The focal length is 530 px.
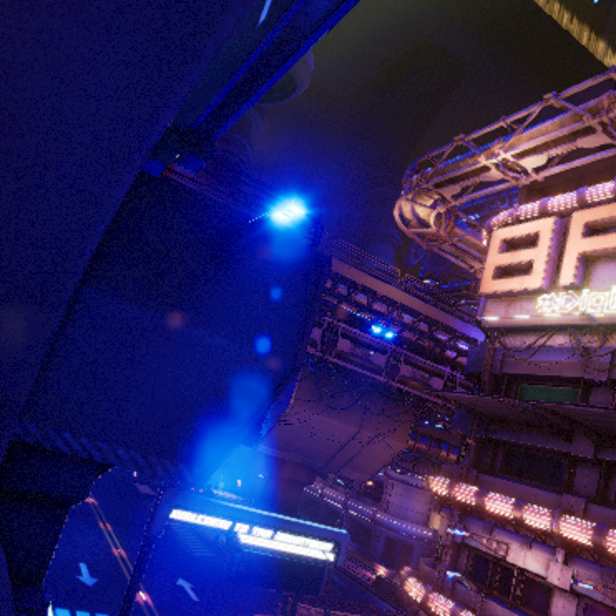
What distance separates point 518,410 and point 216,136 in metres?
16.9

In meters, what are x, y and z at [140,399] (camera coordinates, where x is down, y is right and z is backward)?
(2.05, -3.79, -11.60)

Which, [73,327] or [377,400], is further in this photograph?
[377,400]

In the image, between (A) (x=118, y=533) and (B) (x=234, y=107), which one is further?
(A) (x=118, y=533)

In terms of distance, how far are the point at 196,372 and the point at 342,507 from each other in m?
50.2

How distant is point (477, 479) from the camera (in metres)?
24.2

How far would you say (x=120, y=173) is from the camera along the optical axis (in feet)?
21.2

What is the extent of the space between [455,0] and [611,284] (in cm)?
6739

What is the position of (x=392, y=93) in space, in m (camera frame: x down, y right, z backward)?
(-31.95, 12.31, -81.12)

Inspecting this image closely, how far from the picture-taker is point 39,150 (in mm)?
6257

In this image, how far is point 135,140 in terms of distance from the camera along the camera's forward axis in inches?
230

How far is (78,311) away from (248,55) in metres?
6.54

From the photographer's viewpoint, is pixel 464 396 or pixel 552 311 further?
pixel 552 311

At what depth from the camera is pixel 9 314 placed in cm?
854

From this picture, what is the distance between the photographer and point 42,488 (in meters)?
12.2

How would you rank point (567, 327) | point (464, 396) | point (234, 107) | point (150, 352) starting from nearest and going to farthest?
point (234, 107) < point (150, 352) < point (464, 396) < point (567, 327)

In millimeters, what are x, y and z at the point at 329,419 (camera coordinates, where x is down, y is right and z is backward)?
(7443, 1298, -35460)

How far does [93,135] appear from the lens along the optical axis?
592cm

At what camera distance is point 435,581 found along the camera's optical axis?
23.5 metres

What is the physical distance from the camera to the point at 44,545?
12453 mm

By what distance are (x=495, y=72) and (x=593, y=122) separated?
2694 inches

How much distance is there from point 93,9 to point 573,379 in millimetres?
22747

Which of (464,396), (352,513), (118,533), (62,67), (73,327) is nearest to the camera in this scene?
(62,67)
